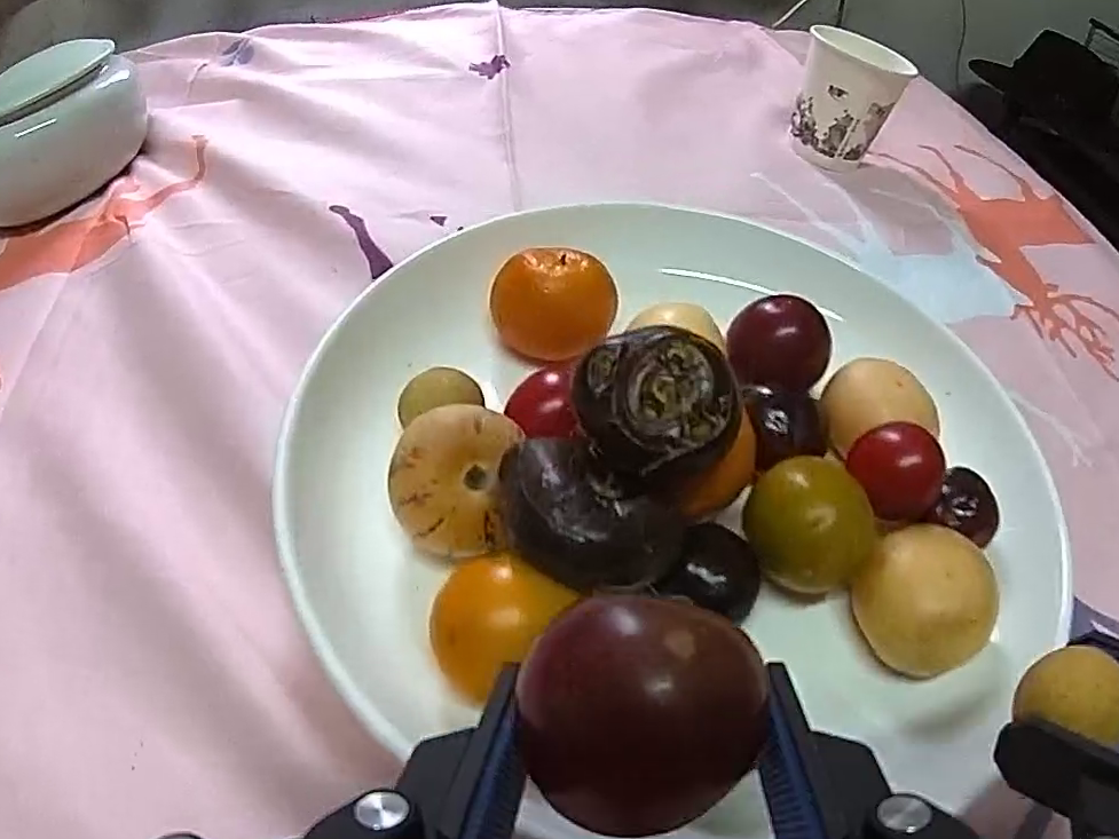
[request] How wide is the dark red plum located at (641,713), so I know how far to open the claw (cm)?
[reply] 3.7 centimetres
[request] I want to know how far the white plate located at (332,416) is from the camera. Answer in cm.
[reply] 19.8 centimetres
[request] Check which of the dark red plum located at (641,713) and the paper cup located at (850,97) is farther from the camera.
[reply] the paper cup
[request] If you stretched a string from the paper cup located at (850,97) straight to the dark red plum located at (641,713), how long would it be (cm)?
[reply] 40.2 centimetres
